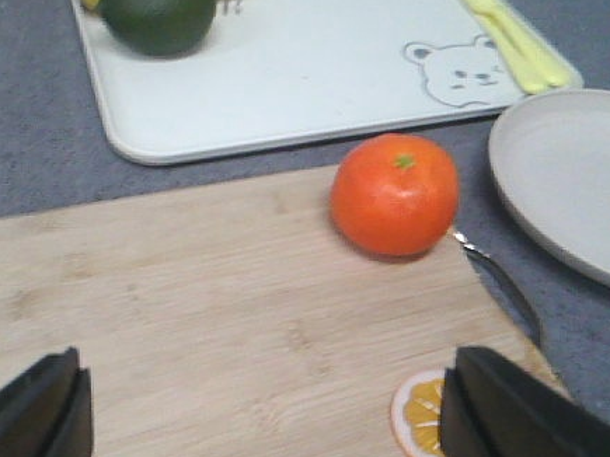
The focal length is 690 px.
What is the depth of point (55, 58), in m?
0.519
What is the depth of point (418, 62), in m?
0.570
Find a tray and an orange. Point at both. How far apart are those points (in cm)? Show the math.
Tray: at (340, 42), depth ≈ 57.6 cm
Orange: at (396, 187), depth ≈ 36.8 cm
Offset across the image ≈ 13.5 cm
Depth offset = 57.6 − 36.8 = 20.8 cm
Straight-line distance = √(offset across the image² + depth offset²) = √(13.5² + 20.8²) = 24.8 cm
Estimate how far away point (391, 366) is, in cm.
34.8
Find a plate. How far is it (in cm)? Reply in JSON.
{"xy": [605, 173], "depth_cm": 49.8}
